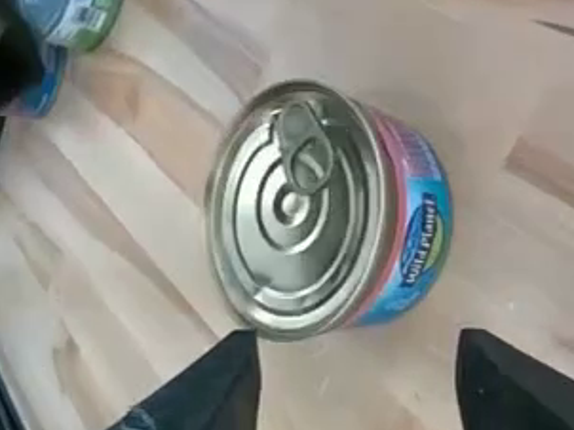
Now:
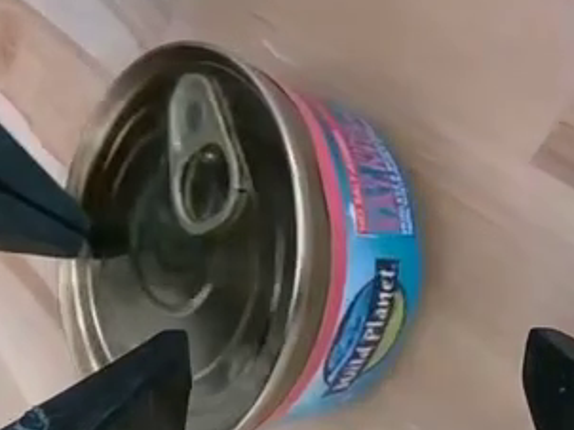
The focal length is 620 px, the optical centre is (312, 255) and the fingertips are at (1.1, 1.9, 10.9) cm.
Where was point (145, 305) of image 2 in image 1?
[266, 248]
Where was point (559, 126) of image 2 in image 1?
[519, 141]
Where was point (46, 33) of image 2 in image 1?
[164, 88]
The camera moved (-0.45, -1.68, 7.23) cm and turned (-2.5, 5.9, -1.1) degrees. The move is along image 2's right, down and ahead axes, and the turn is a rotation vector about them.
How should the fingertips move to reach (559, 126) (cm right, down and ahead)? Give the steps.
Match in image 1: (519, 141)
Lens distortion: small
With the camera's turn undone = (519, 141) rotated by (2.5, -5.9, 1.1) degrees = (454, 120)
Disparity in x = 454 - 559 = -105 px
Pixels from centre = 454 - 312 = 142 px
Depth = (focal length × move right - pixels from centre × move ahead) / disparity = (620 × (-0.45) - 142 × 7.23) / (-105) = (-279 - 1026.66) / (-105) = -1305.66 / (-105) = 12.4 cm
Right of the camera = (x - centre x) × depth / focal length = (559 - 312) × 12.4 / 620 = 4.9 cm
Down from the camera = (y - centre y) × depth / focal length = (126 - 255) × 12.4 / 620 = -2.6 cm
From the fingertips = (right, down, depth) - fingertips = (4.9, -2.6, 12.4) - (1.1, 1.9, 10.9) = (3.8, -4.5, 1.5) cm
Between the fingers? no
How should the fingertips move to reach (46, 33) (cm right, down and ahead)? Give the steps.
Match in image 1: (164, 88)
Lens distortion: small
With the camera's turn undone = (164, 88) rotated by (2.5, -5.9, 1.1) degrees = (96, 49)
Disparity in x = 96 - 46 = 50 px
Pixels from centre = 96 - 312 = -216 px
Depth = (focal length × move right - pixels from centre × move ahead) / disparity = (620 × (-0.45) - (-216) × 7.23) / 50 = (-279 - (-1561.68)) / 50 = 1282.68 / 50 = 25.7 cm
Right of the camera ≈ -11.1 cm
Down from the camera ≈ -9.3 cm
From the fingertips = (right, down, depth) - fingertips = (-11.1, -9.3, 25.7) - (1.1, 1.9, 10.9) = (-12.2, -11.2, 14.8) cm
Between the fingers? no
